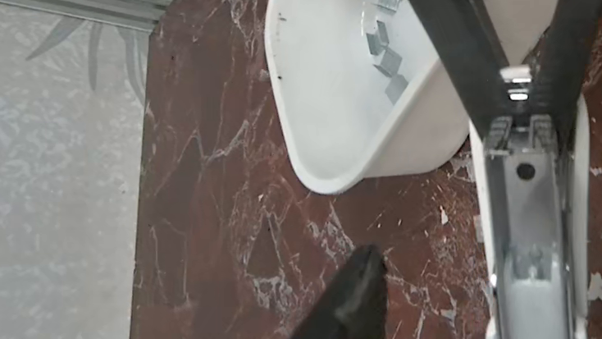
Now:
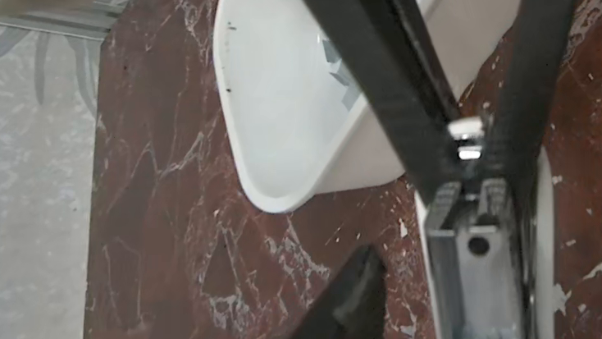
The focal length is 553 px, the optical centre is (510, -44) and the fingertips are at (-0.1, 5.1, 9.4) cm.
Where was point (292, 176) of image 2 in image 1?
[340, 160]
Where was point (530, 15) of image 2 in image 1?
out of view
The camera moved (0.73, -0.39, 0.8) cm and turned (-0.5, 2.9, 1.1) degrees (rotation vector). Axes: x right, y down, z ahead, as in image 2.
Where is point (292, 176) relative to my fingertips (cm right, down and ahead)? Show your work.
Match in image 1: (340, 160)
Lens distortion: small
Without the rotation = (340, 160) rotated by (0.5, -2.9, -1.1) degrees = (313, 161)
Shift in x = 313 − 292 = 21 px
Pixels from centre = 313 − 510 = -197 px
Depth = (focal length × move right − pixels from centre × move ahead) / shift = (553 × 0.73 − (-197) × 0.8) / 21 = (403.69 − (-157.6)) / 21 = 561.29 / 21 = 26.7 cm
Right of the camera ≈ -10.6 cm
Down from the camera ≈ 10.0 cm
Offset = (right, down, depth) − fingertips = (-10.6, 10.0, 26.7) − (-0.1, 5.1, 9.4) = (-10.5, 4.9, 17.3) cm
Would closing now pinch that exact spot? no
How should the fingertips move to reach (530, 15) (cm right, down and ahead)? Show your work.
Match in image 1: out of view, so can't triangulate
Estimated depth ≈ 9.6 cm
Right of the camera = (x − centre x) × depth / focal length = (530 − 510) × 9.6 / 553 = 0.3 cm
Down from the camera = (y − centre y) × depth / focal length = (15 − (-44)) × 9.6 / 553 = 1.0 cm
Offset = (right, down, depth) − fingertips = (0.3, 1.0, 9.6) − (-0.1, 5.1, 9.4) = (0.4, -4.1, 0.2) cm
Would closing now pinch that exact spot? no
